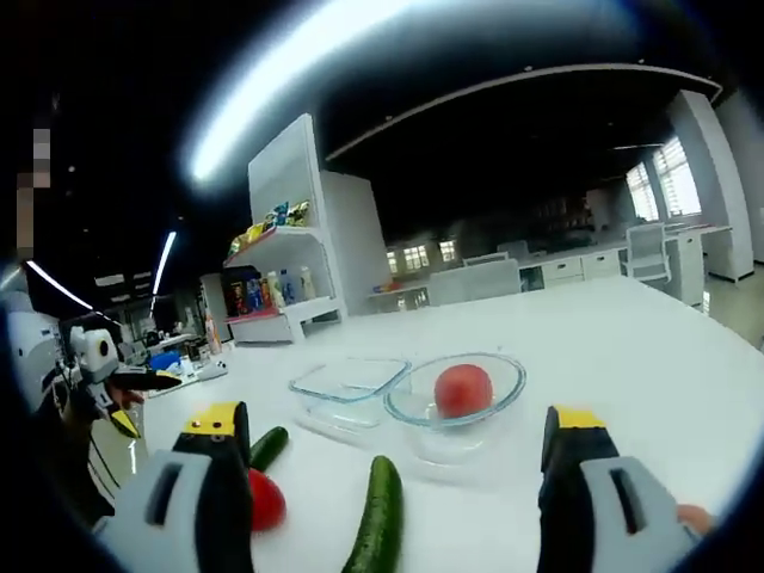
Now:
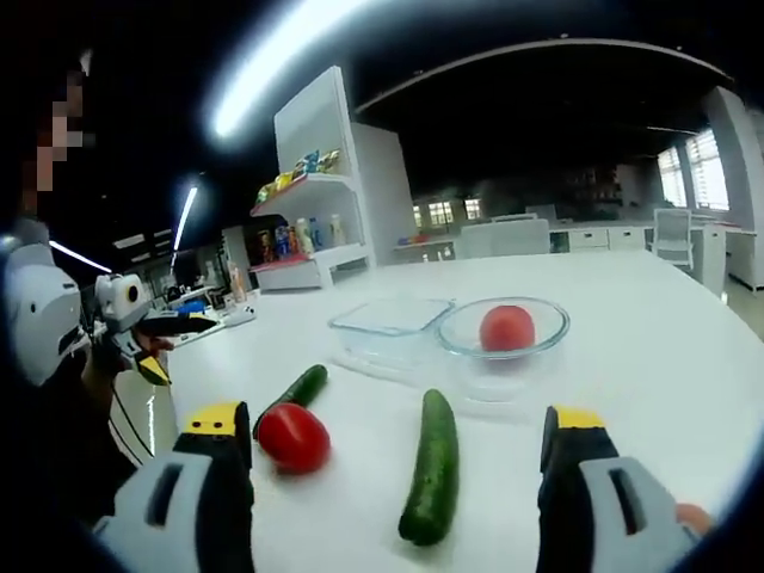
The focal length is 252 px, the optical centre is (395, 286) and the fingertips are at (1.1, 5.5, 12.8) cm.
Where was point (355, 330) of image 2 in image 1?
[311, 394]
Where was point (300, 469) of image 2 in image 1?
[257, 526]
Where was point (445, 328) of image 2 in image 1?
[398, 393]
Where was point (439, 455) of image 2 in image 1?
[380, 521]
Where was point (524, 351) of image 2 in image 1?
[477, 415]
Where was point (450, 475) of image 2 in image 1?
[392, 540]
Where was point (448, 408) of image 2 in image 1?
[394, 475]
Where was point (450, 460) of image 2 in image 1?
[392, 526]
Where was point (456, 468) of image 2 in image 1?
[400, 532]
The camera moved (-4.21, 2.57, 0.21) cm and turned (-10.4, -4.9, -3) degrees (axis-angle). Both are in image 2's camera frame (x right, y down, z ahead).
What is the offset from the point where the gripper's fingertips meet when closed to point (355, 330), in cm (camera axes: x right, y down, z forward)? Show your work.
Match in image 1: (311, 394)
Lens distortion: too large to triangulate
Depth ≈ 36.5 cm
Right of the camera ≈ -6.0 cm
Down from the camera ≈ 6.4 cm
From the fingertips = (right, down, depth) − fingertips = (-6.0, 6.4, 36.5) − (1.1, 5.5, 12.8) = (-7.1, 0.9, 23.7) cm
Would the fingertips close on that exact spot? no
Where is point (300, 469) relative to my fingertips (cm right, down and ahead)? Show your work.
Match in image 1: (257, 526)
Lens distortion: too large to triangulate
Depth ≈ 16.6 cm
Right of the camera ≈ -8.4 cm
Down from the camera ≈ 16.1 cm
From the fingertips = (right, down, depth) − fingertips = (-8.4, 16.1, 16.6) − (1.1, 5.5, 12.8) = (-9.5, 10.6, 3.8) cm
Would the fingertips close on that exact spot? no
